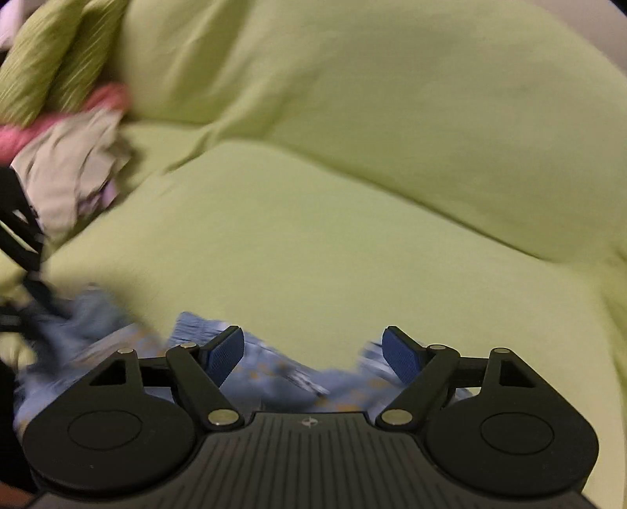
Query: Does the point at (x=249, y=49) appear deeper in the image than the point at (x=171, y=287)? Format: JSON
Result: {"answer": true}
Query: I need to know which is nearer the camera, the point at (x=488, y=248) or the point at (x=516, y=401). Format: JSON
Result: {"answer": "point at (x=516, y=401)"}
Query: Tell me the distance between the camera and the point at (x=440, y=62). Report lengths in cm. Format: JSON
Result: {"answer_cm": 30.8}
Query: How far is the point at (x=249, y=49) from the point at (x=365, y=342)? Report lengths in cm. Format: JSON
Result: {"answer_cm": 50.2}
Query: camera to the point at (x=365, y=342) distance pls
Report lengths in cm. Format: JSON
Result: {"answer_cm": 29.9}
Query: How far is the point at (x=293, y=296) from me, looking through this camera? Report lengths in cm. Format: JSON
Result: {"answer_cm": 32.5}
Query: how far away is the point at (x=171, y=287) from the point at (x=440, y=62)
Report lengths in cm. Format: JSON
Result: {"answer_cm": 45.7}
